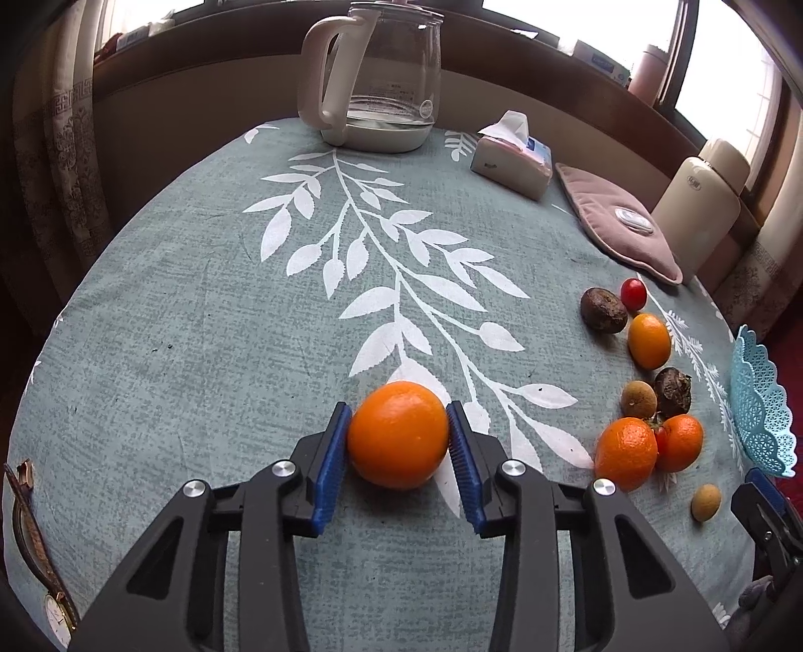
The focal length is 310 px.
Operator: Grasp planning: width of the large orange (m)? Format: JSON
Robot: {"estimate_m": 0.036}
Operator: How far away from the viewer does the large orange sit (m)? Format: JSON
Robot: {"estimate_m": 0.099}
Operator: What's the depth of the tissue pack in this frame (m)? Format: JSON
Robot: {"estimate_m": 0.291}
